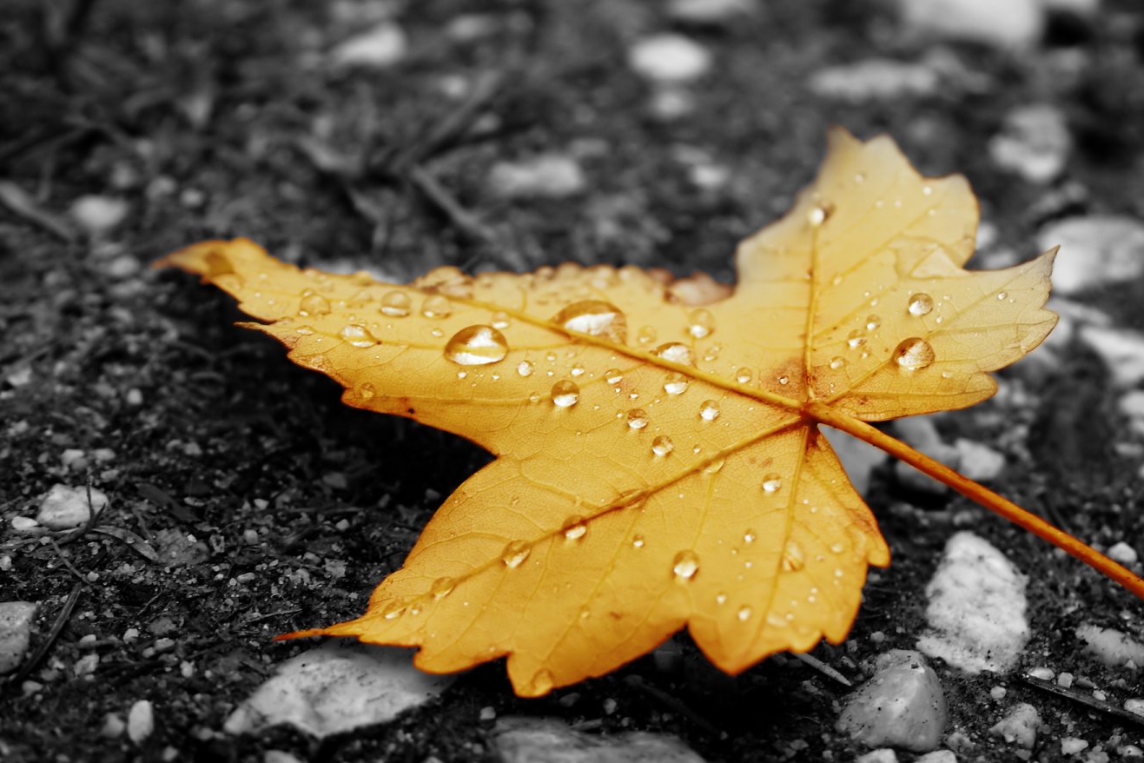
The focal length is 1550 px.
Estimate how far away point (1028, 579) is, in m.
0.152
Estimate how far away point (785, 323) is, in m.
0.147
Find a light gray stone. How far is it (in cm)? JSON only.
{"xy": [337, 690], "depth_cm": 13.2}
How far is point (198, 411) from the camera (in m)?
0.157
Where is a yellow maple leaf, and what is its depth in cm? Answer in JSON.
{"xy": [664, 423], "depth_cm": 13.6}
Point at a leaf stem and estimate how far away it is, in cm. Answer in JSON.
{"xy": [1095, 560], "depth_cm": 13.4}
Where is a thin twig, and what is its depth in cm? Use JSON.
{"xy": [1095, 706], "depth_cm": 13.9}
